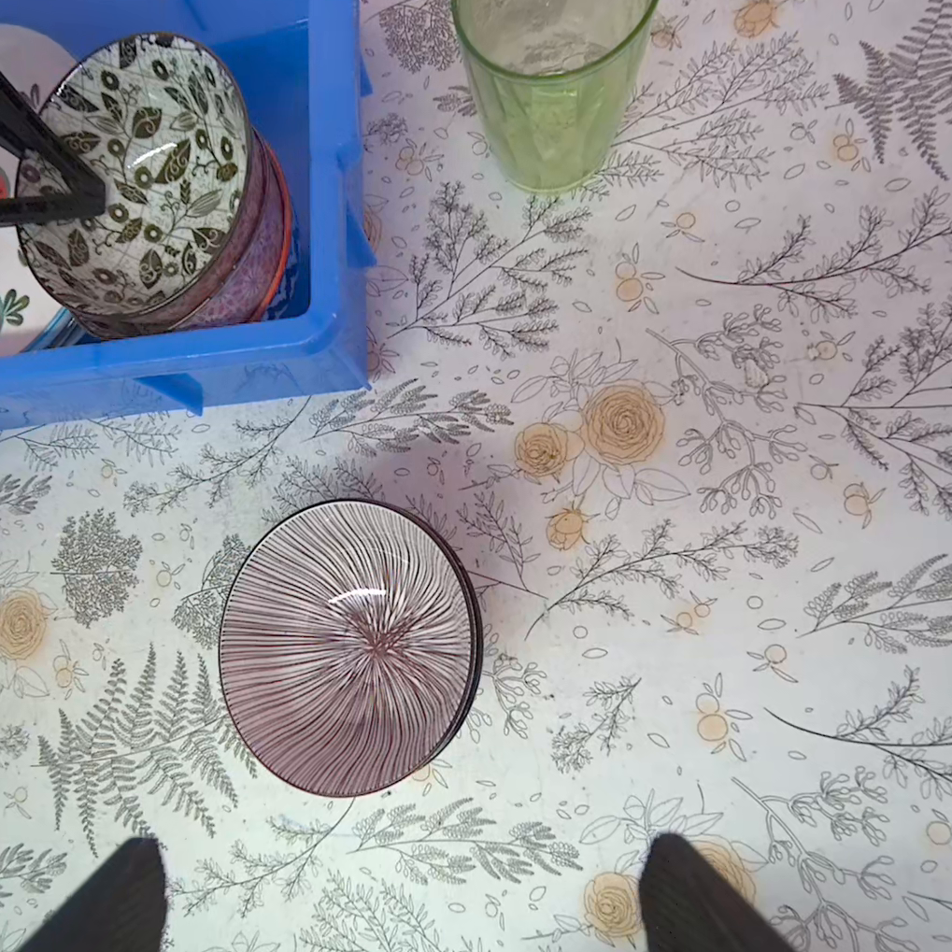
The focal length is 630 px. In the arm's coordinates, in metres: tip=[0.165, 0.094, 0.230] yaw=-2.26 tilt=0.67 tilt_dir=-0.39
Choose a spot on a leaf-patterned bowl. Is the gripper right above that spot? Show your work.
Leaf-patterned bowl: at (149, 108)
Where the gripper would land: (500, 703)
Error right in the image ≈ -0.150 m
Error up in the image ≈ 0.260 m
Image right, in the arm's axes = (cos(yaw), sin(yaw)) = (cos(-2.26), sin(-2.26)) = (-0.636, -0.772)
Image up, in the arm's axes = (-sin(yaw), cos(yaw)) = (0.772, -0.636)
Move = error right × image right + error up × image up = -0.150 × (-0.636, -0.772) + 0.260 × (0.772, -0.636) = (0.296, -0.050) m
Goal = tip + move = (0.165, 0.094) + (0.296, -0.050) = (0.461, 0.044) m
Distance to move = √(0.296² + (-0.050)²) = 0.300 m
Lined up (within 0.02 m)? 0.300 ≥ 0.02, so no
